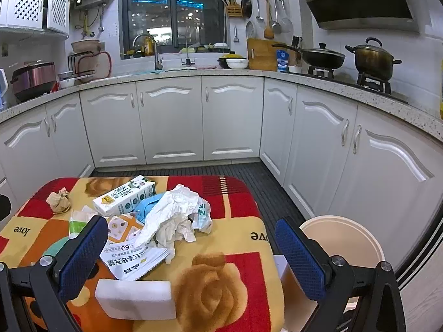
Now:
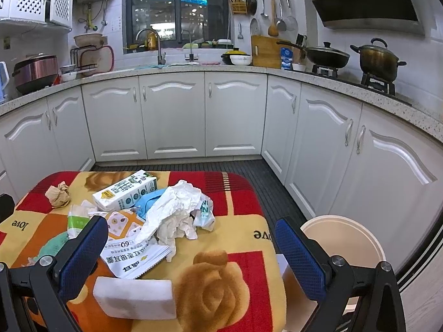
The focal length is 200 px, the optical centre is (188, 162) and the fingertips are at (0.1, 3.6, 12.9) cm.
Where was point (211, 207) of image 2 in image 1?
[208, 210]
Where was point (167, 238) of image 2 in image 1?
[165, 241]
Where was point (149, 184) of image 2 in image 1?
[147, 188]
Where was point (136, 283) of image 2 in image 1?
[136, 285]
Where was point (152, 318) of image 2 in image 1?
[152, 318]
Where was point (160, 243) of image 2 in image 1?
[159, 246]
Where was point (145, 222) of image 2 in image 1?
[144, 225]
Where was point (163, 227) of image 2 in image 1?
[161, 230]
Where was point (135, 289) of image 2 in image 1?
[135, 290]
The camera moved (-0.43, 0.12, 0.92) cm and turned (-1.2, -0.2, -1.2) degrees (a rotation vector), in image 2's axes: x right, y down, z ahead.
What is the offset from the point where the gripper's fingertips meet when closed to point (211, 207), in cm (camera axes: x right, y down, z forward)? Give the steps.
Same point in image 1: (208, 210)
Lens distortion: small
Without the rotation = (208, 210) rotated by (1.2, 0.2, 1.2) degrees = (208, 206)
Disparity in x = 208 - 211 = -3 px, too small to triangulate
Depth by eye ≈ 33.3 cm
Right of the camera ≈ 3.9 cm
Down from the camera ≈ 7.8 cm
From the fingertips = (right, down, depth) - fingertips = (3.9, 7.8, 33.3) - (0.1, 3.6, 12.9) = (3.8, 4.2, 20.4) cm
Between the fingers? no
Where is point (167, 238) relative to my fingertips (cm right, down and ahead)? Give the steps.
Same point in image 1: (165, 241)
Lens distortion: small
Without the rotation = (165, 241) rotated by (1.2, 0.2, 1.2) degrees = (164, 236)
Disparity in x = 164 - 167 = -3 px, too small to triangulate
Depth by eye ≈ 27.7 cm
Right of the camera ≈ -3.2 cm
Down from the camera ≈ 11.3 cm
From the fingertips = (right, down, depth) - fingertips = (-3.2, 11.3, 27.7) - (0.1, 3.6, 12.9) = (-3.3, 7.7, 14.8) cm
Between the fingers? no
